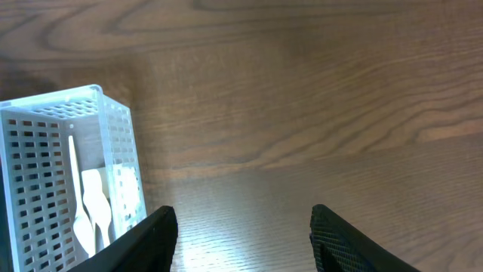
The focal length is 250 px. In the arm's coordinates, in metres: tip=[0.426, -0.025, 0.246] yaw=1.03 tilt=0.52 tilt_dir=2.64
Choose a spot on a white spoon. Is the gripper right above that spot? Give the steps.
White spoon: pixel (83, 227)
Where the gripper would land: (244, 175)
Gap right in the image ≈ -0.226 m
Gap up in the image ≈ -0.075 m
Image right, in the arm's axes = (cos(yaw), sin(yaw)) = (cos(1.03), sin(1.03)) = (0.515, 0.857)
Image up, in the arm's axes = (-sin(yaw), cos(yaw)) = (-0.857, 0.515)
Move = gap right × image right + gap up × image up = -0.226 × (0.515, 0.857) + (-0.075) × (-0.857, 0.515) = (-0.052, -0.232) m
New position = tip + move = (0.426, -0.025) + (-0.052, -0.232) = (0.374, -0.257) m
Length of the move = √((-0.052)² + (-0.232)²) = 0.238 m
Lined up (within 0.02 m)? 0.238 ≥ 0.02, so no
